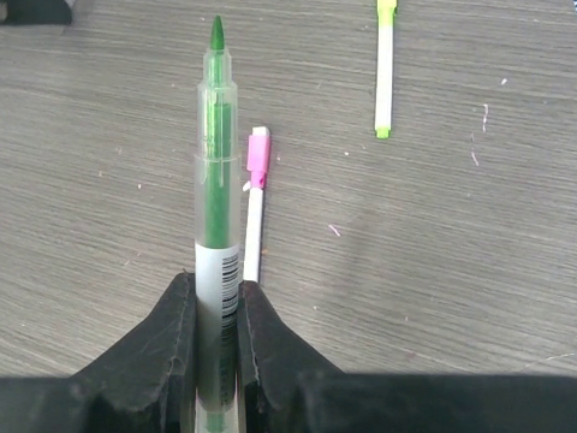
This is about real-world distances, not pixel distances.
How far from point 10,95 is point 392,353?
13.86 inches

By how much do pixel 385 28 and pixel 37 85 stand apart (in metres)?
0.269

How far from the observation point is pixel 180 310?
0.113 meters

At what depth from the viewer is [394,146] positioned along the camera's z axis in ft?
1.123

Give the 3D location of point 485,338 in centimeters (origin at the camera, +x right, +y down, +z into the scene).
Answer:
(11.4, 7.2, 31.8)

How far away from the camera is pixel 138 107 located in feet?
1.247

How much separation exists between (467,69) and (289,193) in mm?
135

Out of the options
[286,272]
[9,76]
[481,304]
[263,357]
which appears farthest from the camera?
[9,76]

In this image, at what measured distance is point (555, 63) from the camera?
1.087 ft

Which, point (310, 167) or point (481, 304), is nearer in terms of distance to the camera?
point (481, 304)

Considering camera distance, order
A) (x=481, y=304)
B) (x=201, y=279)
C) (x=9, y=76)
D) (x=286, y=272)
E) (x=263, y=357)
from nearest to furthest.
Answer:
(x=263, y=357)
(x=201, y=279)
(x=481, y=304)
(x=286, y=272)
(x=9, y=76)

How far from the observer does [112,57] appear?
39.0 cm

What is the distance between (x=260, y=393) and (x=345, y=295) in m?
0.269

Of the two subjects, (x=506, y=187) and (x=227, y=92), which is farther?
(x=506, y=187)

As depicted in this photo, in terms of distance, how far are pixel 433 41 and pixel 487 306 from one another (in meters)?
0.169

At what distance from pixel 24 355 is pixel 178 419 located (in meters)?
0.353

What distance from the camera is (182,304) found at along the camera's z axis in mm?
117

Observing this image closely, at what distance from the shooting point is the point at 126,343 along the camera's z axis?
0.093m

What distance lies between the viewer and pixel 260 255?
0.348 metres

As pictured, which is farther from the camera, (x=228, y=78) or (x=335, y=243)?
(x=335, y=243)

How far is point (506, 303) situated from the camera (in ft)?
1.044

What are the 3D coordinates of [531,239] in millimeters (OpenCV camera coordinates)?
(141, 14, 321)

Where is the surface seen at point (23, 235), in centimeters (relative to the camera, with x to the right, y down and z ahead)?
(-20.7, 1.4, 38.5)
